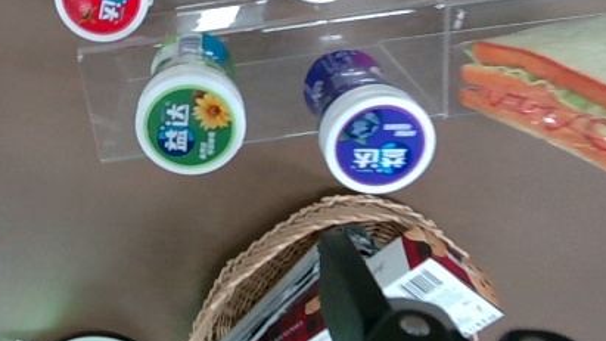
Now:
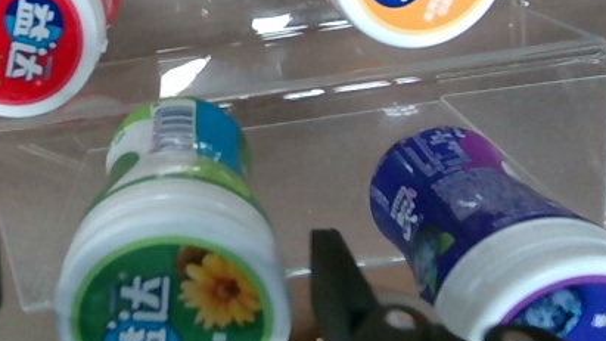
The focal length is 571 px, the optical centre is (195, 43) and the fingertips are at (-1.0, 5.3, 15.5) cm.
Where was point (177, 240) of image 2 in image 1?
[192, 87]
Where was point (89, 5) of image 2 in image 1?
out of view
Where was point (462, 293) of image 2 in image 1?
[327, 119]
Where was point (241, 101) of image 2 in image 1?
[228, 34]
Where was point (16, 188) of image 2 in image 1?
[98, 85]
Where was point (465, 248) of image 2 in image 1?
[333, 100]
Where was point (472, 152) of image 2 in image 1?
[355, 61]
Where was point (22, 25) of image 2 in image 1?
out of view
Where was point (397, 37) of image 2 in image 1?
out of view
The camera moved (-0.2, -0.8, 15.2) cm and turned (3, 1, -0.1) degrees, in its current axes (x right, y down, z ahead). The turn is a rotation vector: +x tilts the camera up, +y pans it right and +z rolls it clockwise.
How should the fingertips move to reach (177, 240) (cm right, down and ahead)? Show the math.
Same point in image 1: (192, 87)
Lens distortion: small
Without the rotation = (192, 87) rotated by (-3, -1, 0.1) degrees = (182, 117)
Parallax in y = 117 - 240 = -123 px
Pixels from centre = 117 - 43 = 74 px
Depth = (focal length * move down - pixels from centre * move ahead) / parallax = (571 * (-0.8) - 74 * 15.2) / (-123) = (-456.8 - 1124.8) / (-123) = -1581.6 / (-123) = 12.9 cm
Right of the camera = (x - centre x) * depth / focal length = (177 - 195) * 12.9 / 571 = -0.4 cm
Down from the camera = (y - centre y) * depth / focal length = (240 - 43) * 12.9 / 571 = 4.5 cm
From the fingertips = (right, down, depth) - fingertips = (-0.4, 4.5, 12.9) - (-1.0, 5.3, 15.5) = (0.6, -0.8, -2.6) cm
Between the fingers? maybe
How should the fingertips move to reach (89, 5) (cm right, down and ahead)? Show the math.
Same point in image 1: out of view, so can't triangulate
Depth ~ 17.5 cm
Right of the camera = (x - centre x) * depth / focal length = (89 - 195) * 17.5 / 571 = -3.2 cm
Down from the camera = (y - centre y) * depth / focal length = (5 - 43) * 17.5 / 571 = -1.2 cm
From the fingertips = (right, down, depth) - fingertips = (-3.2, -1.2, 17.5) - (-1.0, 5.3, 15.5) = (-2.2, -6.5, 2.0) cm
Between the fingers? no
